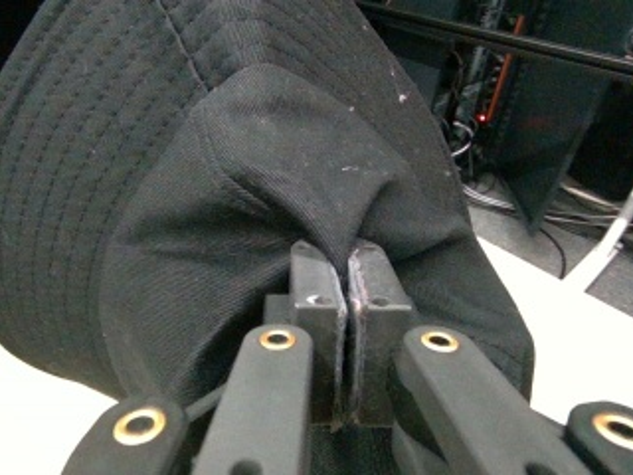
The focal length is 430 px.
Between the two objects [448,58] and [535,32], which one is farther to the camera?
[535,32]

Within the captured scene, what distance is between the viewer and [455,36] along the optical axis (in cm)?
116.9

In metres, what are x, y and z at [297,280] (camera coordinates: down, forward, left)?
(0.008, 0.084, 0.004)

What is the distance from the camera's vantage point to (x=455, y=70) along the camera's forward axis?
1.601 metres

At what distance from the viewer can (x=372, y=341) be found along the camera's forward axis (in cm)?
7.8

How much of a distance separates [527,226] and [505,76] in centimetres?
65.7

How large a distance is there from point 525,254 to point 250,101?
5.678 ft

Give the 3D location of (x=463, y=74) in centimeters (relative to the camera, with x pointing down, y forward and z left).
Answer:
(-63.8, 171.2, -57.2)

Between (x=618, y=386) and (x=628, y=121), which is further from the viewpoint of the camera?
(x=628, y=121)

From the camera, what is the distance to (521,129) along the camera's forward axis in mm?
1723

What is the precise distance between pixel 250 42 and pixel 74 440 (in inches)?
14.40

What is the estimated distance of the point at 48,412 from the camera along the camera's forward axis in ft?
1.165

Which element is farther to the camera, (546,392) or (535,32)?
(535,32)

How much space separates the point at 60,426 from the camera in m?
0.347

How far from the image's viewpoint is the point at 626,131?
1781mm

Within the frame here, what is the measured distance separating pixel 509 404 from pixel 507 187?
1.920 m

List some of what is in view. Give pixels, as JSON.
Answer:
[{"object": "black hat", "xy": [198, 169]}]

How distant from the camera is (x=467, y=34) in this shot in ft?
3.750
